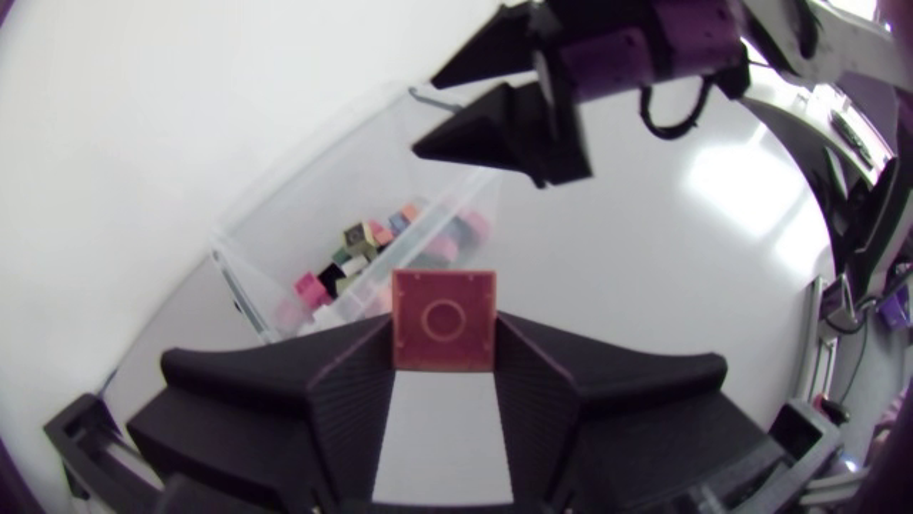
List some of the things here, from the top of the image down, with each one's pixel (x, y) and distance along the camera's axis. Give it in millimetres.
1. clear plastic bin: [363, 166]; 377 mm
2. blue cube: [398, 222]; 410 mm
3. pink cube: [383, 236]; 398 mm
4. pink cube: [308, 289]; 356 mm

